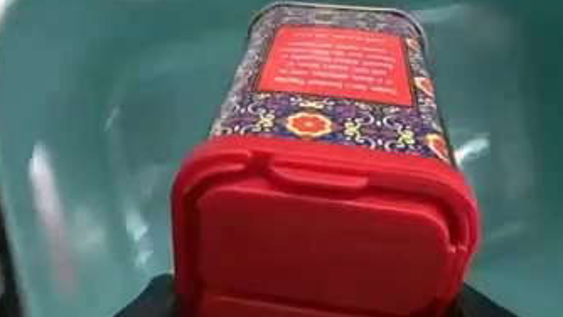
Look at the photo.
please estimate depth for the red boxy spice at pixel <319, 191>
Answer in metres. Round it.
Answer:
0.08
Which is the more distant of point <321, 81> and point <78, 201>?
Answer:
point <78, 201>
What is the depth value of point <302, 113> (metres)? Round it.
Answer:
0.09
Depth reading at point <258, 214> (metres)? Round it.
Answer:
0.08
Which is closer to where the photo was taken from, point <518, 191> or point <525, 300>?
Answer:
point <525, 300>
